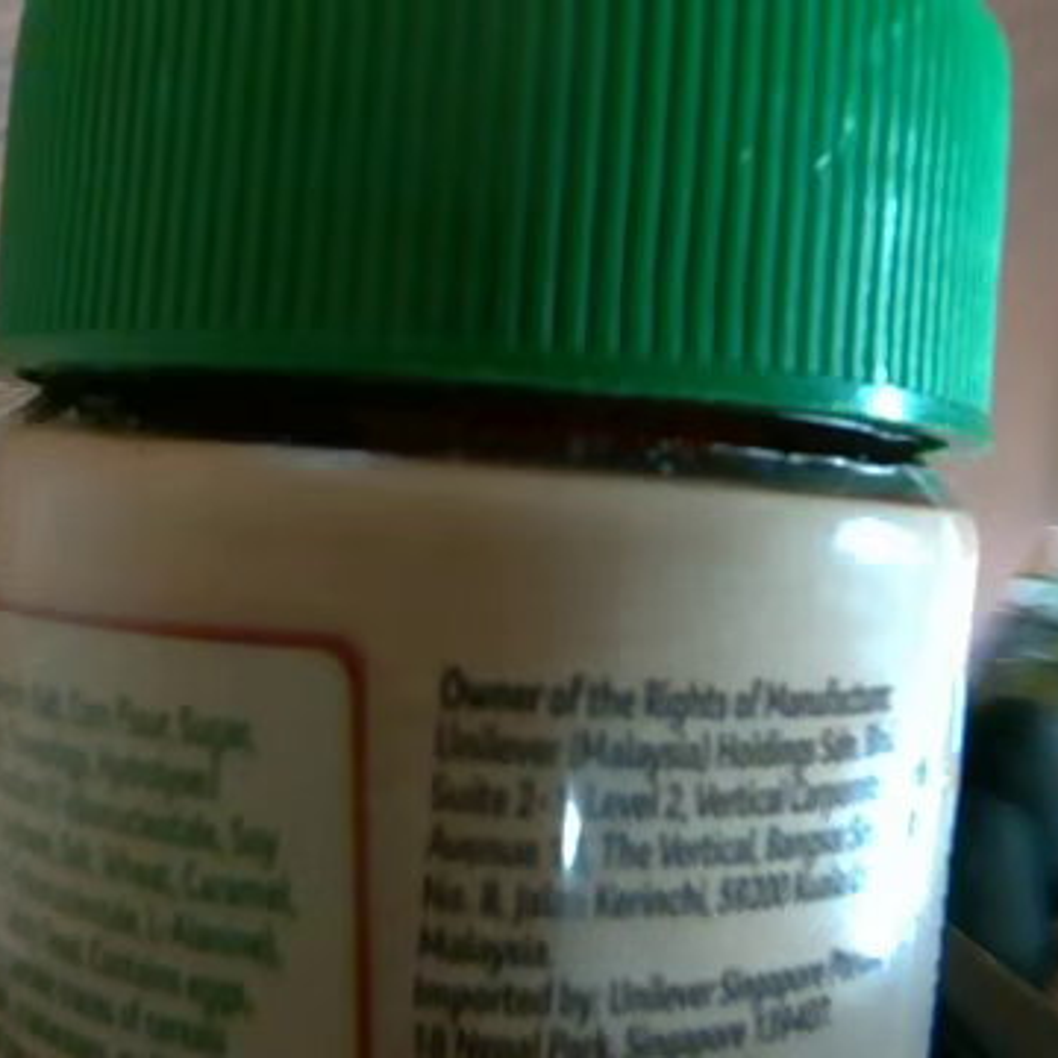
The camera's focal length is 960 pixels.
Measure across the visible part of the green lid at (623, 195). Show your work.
True size ≈ 6.4 cm
Opposite edges: (10, 151), (1000, 223)
Size in the image = √((1000 - 10)² + (223 - 151)²) = 993 px
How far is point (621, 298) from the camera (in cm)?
4.9
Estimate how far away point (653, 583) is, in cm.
4.9
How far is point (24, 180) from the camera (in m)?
0.060
